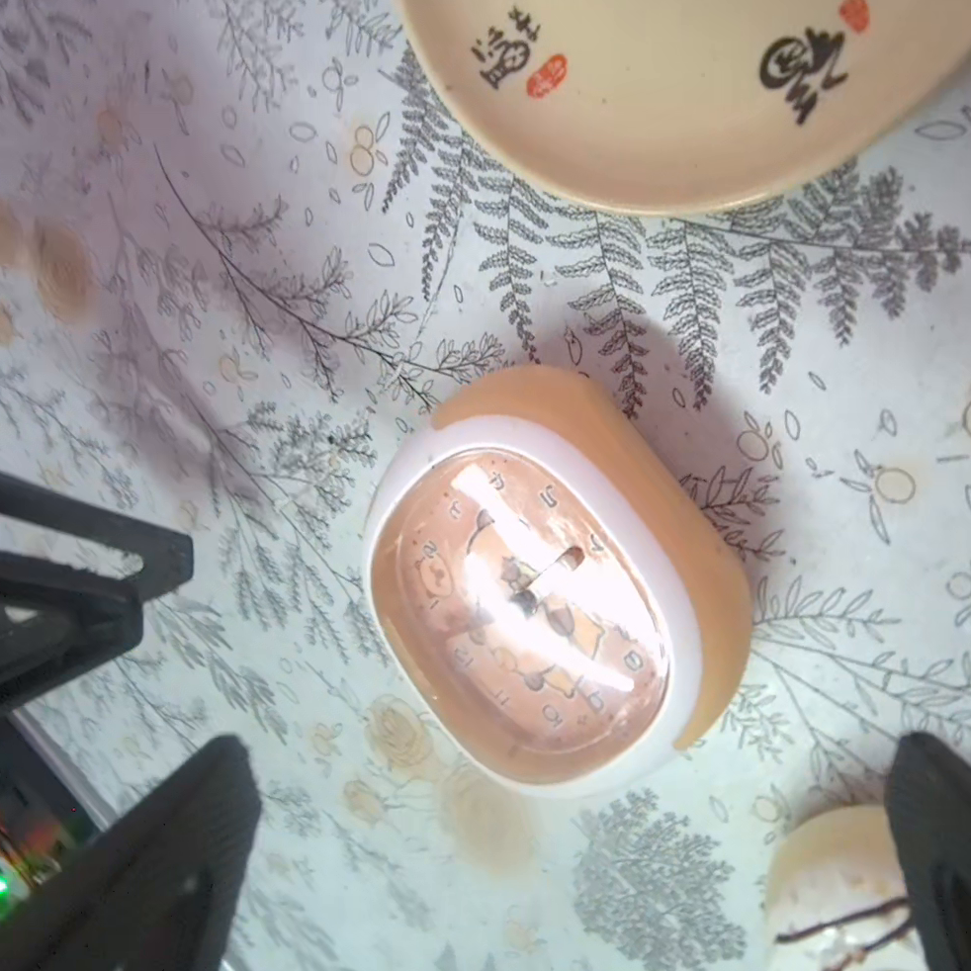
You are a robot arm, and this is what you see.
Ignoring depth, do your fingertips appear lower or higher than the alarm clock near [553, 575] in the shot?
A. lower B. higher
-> A
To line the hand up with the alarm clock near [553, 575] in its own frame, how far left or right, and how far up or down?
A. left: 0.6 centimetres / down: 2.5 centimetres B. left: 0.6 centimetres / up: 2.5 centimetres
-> A
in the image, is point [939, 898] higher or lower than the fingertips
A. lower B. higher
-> A
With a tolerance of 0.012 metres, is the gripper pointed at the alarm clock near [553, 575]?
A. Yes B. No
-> B
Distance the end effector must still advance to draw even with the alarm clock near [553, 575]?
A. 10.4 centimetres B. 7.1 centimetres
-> B
